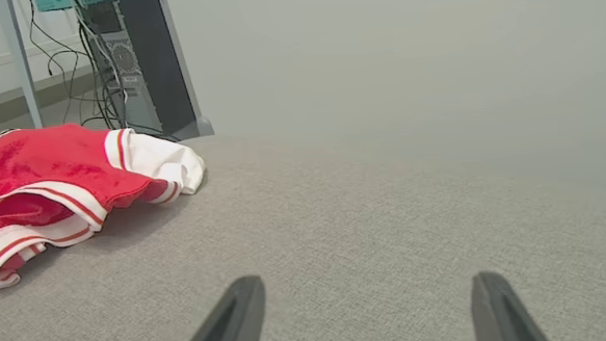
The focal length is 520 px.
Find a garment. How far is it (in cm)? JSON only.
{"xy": [44, 179], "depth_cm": 37.4}
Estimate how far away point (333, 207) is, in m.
0.390
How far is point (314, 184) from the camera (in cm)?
43.6
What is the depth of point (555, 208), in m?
0.357
